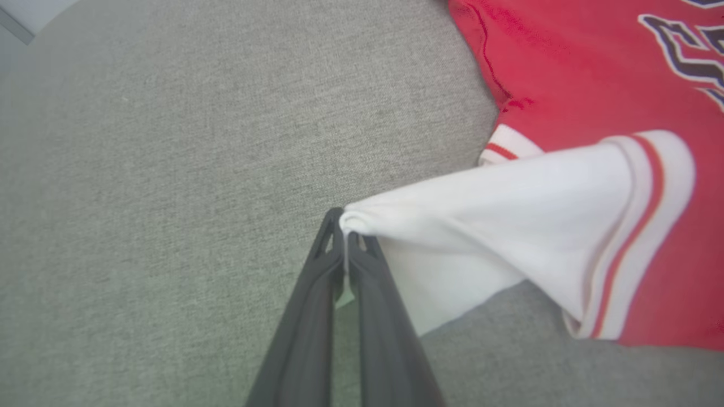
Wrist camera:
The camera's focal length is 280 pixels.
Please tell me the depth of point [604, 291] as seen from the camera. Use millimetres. Roughly 93 millimetres.
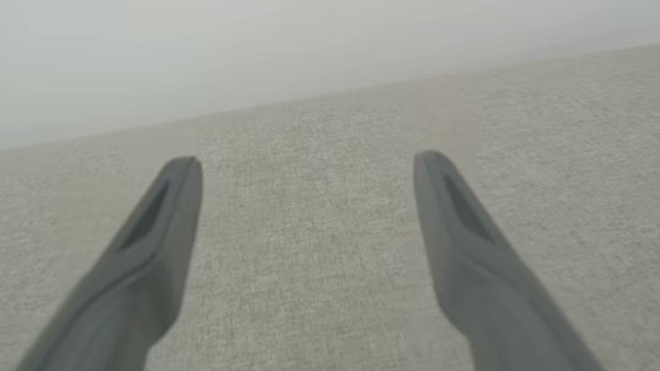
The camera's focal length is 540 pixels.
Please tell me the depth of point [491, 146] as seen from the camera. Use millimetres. Roughly 291 millimetres.
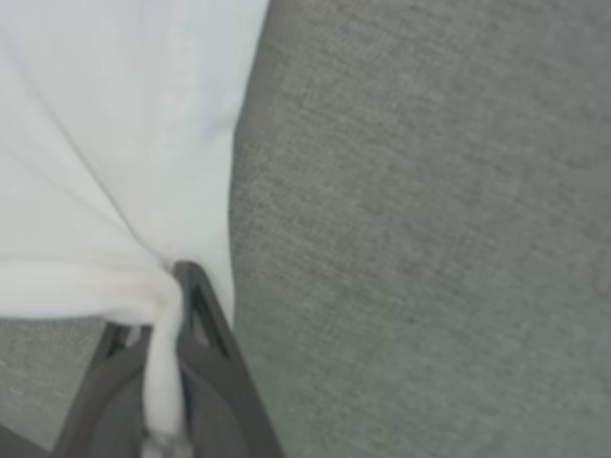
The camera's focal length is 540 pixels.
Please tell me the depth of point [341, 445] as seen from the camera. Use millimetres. Roughly 128 millimetres.
